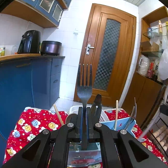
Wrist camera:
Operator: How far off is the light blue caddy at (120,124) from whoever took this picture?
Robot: 0.18 m
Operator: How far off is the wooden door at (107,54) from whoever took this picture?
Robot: 1.18 m
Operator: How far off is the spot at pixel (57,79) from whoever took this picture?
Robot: 1.21 m
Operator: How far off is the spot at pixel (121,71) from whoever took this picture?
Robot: 1.25 m
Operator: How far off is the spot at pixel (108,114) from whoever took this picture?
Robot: 0.38 m
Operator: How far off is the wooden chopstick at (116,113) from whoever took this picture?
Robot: 0.17 m
